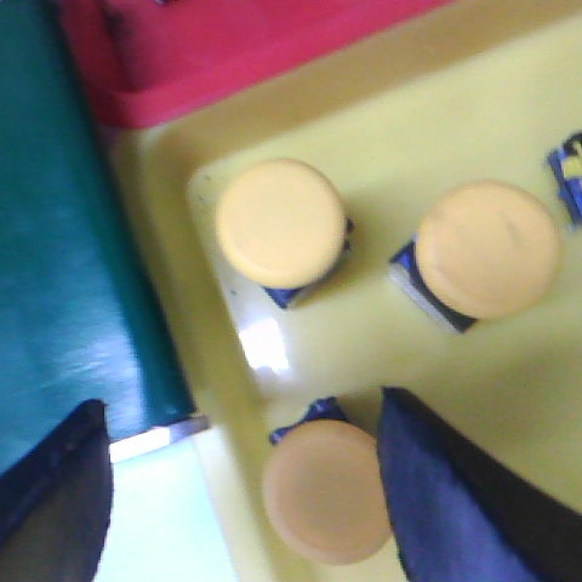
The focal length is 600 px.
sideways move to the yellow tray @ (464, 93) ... right: 0.089 m
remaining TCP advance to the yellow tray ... 0.162 m
